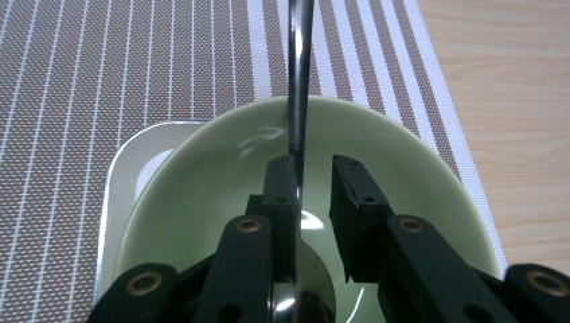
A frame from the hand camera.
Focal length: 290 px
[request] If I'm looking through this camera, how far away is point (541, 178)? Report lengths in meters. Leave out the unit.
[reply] 0.214
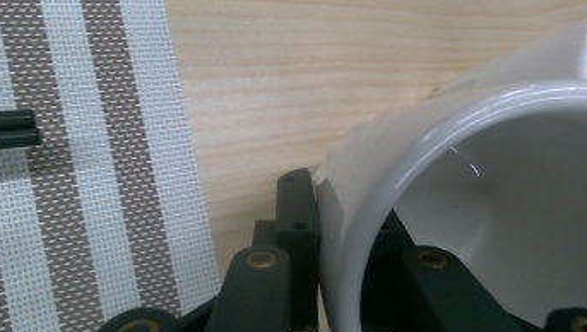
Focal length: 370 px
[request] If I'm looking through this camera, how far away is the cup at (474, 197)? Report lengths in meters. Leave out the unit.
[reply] 0.157
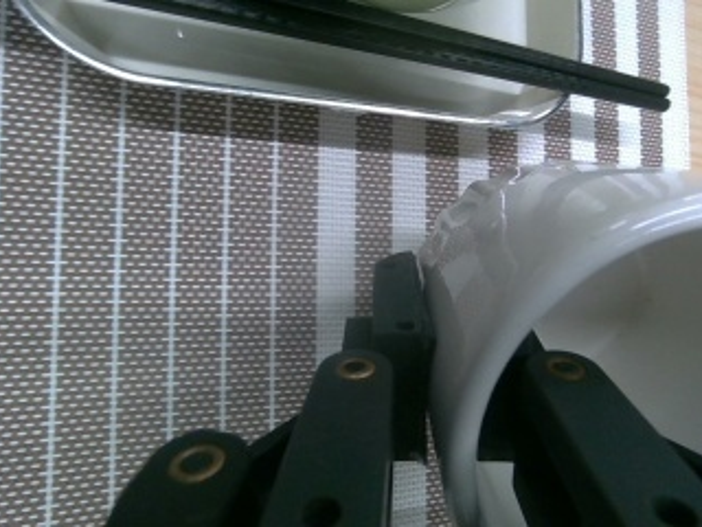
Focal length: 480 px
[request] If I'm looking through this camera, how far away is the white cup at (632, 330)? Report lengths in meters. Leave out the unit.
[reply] 0.150
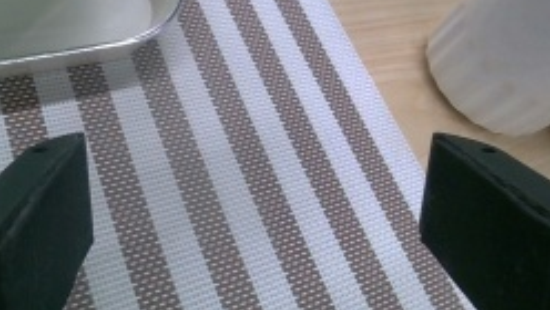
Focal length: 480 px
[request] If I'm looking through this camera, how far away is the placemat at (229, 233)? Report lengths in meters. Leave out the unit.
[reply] 0.152
